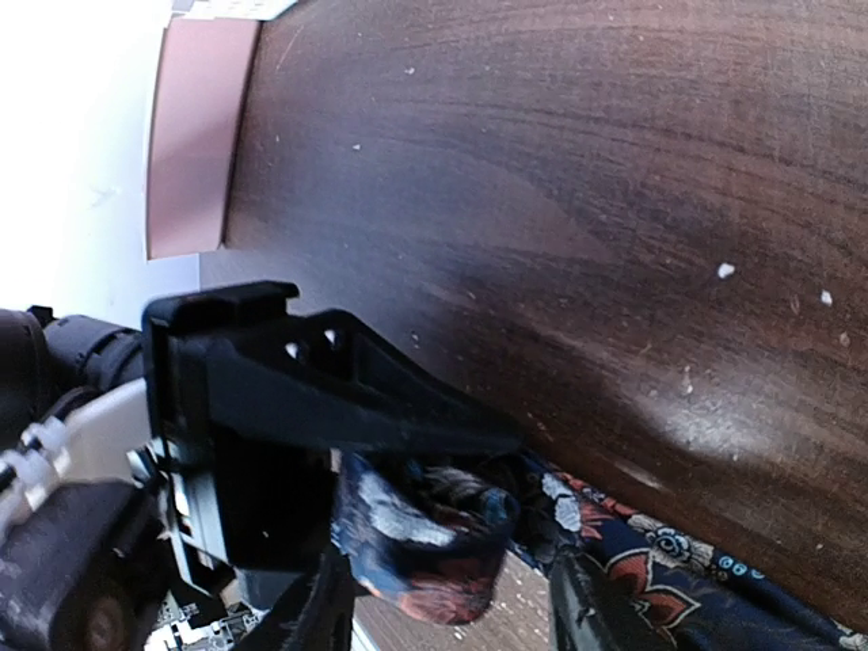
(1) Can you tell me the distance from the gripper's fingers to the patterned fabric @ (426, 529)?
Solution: Roughly 1.0 centimetres
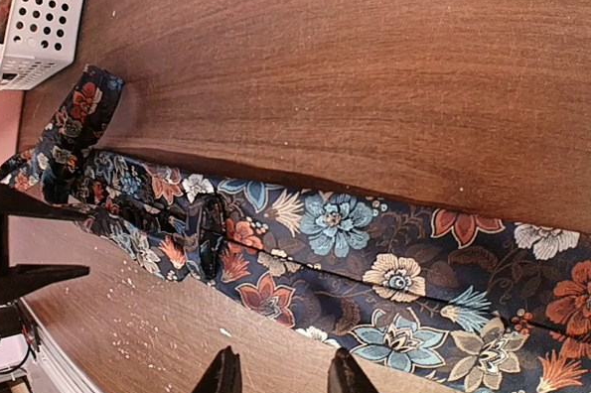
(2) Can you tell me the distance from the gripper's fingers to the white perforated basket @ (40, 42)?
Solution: Roughly 34.6 centimetres
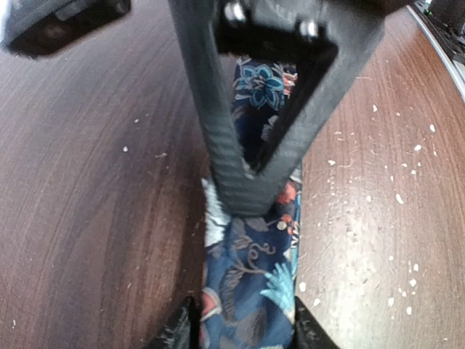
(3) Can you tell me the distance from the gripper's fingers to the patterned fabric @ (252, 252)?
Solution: Roughly 3.4 centimetres
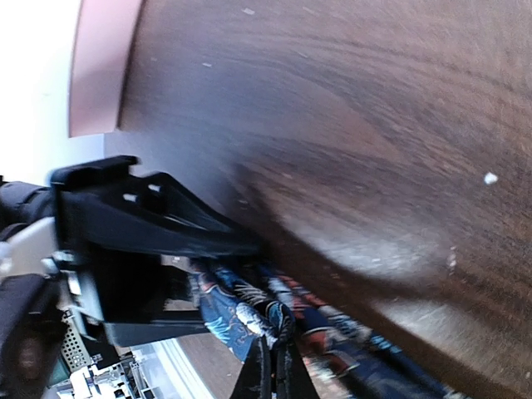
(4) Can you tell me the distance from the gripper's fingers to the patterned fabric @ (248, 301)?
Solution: Roughly 2.1 centimetres
